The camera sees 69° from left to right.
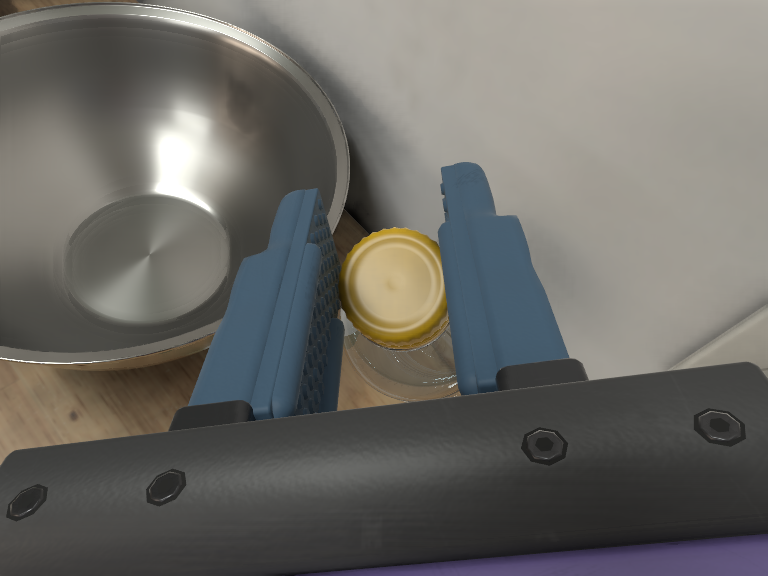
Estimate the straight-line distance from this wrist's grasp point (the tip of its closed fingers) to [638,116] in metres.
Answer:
0.125

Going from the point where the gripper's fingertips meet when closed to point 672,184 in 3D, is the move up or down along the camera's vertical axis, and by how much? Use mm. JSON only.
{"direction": "up", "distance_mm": 23}

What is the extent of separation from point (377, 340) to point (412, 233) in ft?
0.097

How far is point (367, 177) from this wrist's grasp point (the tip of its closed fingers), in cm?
23.2

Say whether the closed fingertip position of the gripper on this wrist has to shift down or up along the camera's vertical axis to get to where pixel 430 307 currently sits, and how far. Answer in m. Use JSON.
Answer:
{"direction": "down", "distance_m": 0.023}

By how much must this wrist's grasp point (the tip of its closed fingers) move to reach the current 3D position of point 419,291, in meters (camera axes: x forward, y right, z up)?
(-0.009, 0.008, -0.019)

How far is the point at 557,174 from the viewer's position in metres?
0.258

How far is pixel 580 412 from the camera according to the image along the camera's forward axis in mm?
63

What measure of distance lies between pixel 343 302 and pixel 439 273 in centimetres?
2.6

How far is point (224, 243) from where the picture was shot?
38.1 centimetres

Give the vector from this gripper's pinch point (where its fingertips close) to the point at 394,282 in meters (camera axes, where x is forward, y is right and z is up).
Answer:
(-0.007, 0.002, -0.016)

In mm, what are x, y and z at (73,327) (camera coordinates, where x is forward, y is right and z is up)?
(320, -177, -22)

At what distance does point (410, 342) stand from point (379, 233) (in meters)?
0.030

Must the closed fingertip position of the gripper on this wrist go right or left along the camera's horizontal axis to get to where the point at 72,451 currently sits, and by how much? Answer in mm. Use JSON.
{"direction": "left", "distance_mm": 41}

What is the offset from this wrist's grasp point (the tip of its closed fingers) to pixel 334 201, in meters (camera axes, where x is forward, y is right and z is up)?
(0.142, -0.027, 0.028)

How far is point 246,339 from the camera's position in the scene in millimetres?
99

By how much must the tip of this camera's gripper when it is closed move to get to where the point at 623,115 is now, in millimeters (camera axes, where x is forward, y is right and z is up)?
(67, 92, 50)

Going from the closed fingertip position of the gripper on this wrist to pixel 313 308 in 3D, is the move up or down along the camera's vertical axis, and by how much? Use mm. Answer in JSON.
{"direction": "down", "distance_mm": 22}

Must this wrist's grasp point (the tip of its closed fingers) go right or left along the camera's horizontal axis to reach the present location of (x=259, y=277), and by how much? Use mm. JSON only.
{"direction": "left", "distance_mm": 27}

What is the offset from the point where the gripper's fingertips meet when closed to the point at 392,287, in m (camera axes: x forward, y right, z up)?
(-0.007, 0.001, -0.018)
